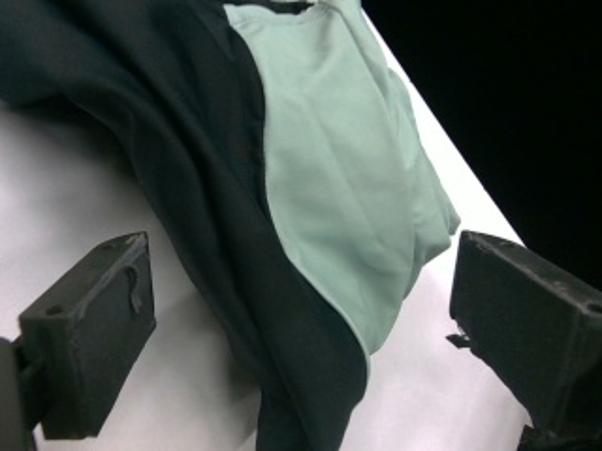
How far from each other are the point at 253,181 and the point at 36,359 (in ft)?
0.35

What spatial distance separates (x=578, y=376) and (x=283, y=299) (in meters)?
0.08

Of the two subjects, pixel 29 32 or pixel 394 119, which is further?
pixel 394 119

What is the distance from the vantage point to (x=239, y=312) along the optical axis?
0.12 m

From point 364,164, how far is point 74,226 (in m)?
0.12

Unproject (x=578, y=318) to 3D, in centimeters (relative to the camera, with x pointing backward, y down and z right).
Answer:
(-6.3, 1.4, 4.1)

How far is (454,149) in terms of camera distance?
411mm

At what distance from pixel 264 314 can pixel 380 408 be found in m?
0.12

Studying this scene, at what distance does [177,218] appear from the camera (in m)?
0.12

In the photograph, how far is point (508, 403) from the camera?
0.29 m

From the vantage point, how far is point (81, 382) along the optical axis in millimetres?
63

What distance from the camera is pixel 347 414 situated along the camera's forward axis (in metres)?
0.14

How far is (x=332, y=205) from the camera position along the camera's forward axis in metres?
0.17

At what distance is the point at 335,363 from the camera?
0.14 meters

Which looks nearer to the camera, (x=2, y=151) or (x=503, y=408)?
(x=2, y=151)

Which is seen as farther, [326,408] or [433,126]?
[433,126]

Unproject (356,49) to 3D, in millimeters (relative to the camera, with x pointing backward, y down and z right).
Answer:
(-187, -80, 25)

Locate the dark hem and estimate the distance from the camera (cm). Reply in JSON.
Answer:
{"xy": [305, 374], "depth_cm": 13.0}
